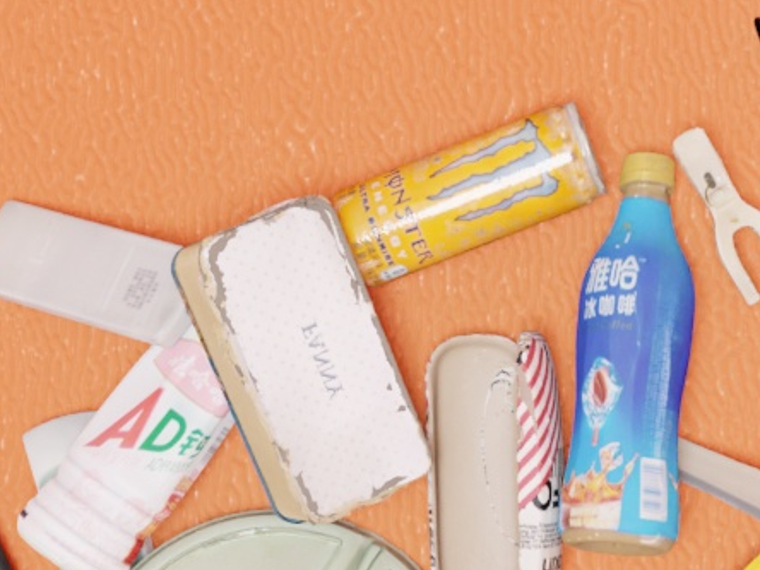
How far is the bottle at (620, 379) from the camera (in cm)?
85.4
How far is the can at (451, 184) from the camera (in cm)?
87.2
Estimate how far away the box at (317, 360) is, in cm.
86.3
